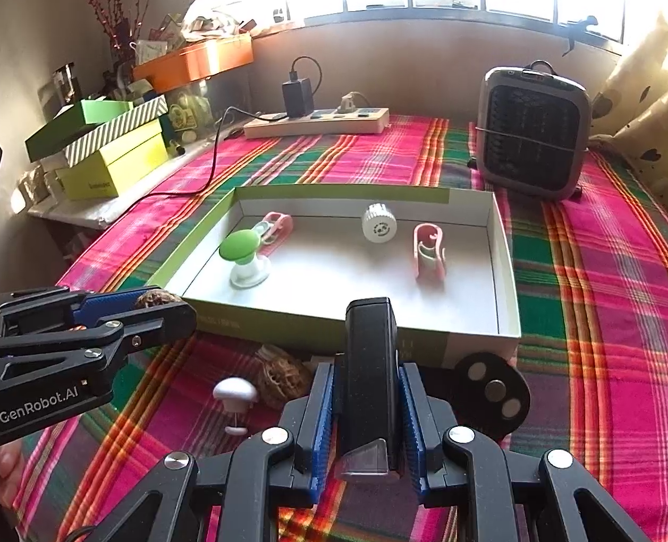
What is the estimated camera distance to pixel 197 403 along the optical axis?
176mm

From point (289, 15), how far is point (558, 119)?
0.633m

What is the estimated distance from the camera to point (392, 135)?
1.517ft

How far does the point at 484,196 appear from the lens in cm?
23.8

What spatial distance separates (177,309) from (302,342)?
74mm

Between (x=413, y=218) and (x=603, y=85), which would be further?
(x=603, y=85)

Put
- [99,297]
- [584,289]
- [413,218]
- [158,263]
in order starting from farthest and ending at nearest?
[158,263], [413,218], [584,289], [99,297]

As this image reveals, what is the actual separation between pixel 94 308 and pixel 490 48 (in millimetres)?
657

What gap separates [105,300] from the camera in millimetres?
144

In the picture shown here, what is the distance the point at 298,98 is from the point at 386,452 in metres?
0.545

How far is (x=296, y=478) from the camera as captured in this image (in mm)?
66

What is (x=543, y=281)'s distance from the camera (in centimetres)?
20.7

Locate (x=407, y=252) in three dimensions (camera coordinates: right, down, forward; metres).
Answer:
(0.056, -0.015, 0.247)

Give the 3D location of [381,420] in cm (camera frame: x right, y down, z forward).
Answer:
(1.4, 4.4, 8.9)

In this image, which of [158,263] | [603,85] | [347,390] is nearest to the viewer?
[347,390]

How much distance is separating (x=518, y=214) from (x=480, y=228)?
0.191 feet

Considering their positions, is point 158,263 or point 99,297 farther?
point 158,263

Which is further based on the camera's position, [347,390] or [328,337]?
[328,337]

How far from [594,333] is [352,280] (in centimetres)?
17.8

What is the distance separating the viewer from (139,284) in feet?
0.908

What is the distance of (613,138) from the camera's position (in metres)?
0.353

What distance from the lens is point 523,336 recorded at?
177mm

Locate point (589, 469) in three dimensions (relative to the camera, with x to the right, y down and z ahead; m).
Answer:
(0.129, 0.101, 0.106)
